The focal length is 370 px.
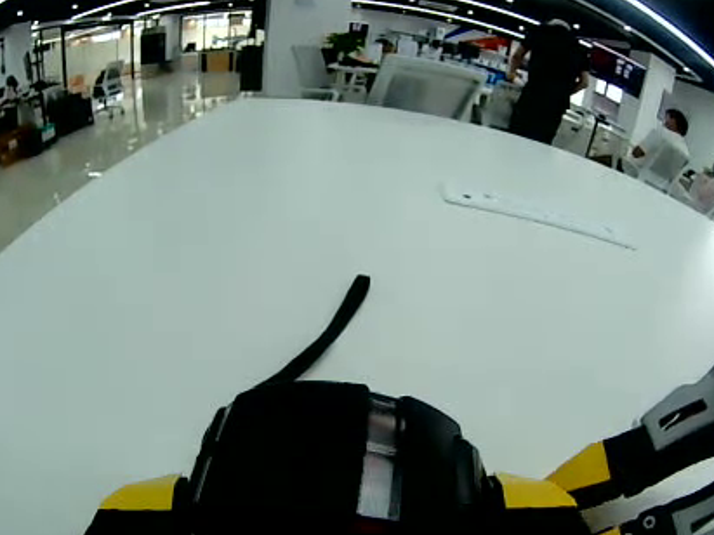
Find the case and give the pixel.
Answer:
[343, 494]

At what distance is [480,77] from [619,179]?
56.4 cm

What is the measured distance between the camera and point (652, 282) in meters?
0.34

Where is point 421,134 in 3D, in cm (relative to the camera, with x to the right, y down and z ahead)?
(12.4, -26.1, 68.1)

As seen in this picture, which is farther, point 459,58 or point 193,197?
point 459,58

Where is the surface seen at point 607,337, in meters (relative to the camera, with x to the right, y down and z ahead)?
(0.202, 0.052, 0.244)

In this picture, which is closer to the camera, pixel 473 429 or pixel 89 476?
pixel 89 476

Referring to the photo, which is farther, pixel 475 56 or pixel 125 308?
pixel 475 56

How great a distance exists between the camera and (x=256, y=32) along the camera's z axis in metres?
4.60

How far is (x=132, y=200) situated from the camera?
0.33 metres

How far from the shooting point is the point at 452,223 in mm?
362

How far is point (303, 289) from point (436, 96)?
1.05 m

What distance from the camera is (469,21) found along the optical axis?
4994 mm

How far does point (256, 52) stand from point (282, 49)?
1.381 ft

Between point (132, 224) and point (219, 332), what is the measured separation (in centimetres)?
17.3

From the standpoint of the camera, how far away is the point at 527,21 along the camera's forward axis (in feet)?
15.30

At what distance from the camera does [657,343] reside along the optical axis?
246 mm

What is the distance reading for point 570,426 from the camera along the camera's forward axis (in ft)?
0.57
